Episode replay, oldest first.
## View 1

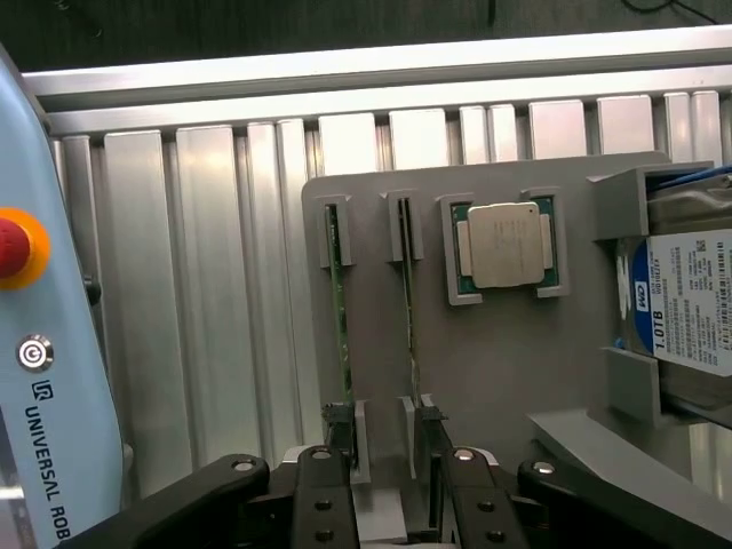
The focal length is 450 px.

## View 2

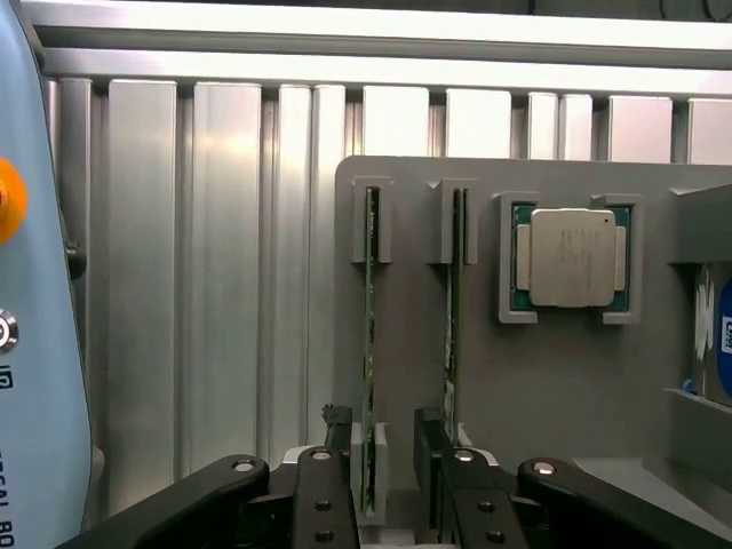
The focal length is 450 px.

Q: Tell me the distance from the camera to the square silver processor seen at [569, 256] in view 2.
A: The distance between the lens and the square silver processor seen at [569, 256] in view 2 is 19.6 centimeters.
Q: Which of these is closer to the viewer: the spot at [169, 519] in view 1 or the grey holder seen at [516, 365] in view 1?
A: Out of the spot at [169, 519] in view 1 and the grey holder seen at [516, 365] in view 1, closest to the camera is the spot at [169, 519] in view 1.
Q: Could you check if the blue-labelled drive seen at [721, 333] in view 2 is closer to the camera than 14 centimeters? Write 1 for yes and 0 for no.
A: 0
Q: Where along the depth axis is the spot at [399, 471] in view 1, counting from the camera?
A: The camera's distance to the spot at [399, 471] in view 1 comes out to 24.8 centimeters.
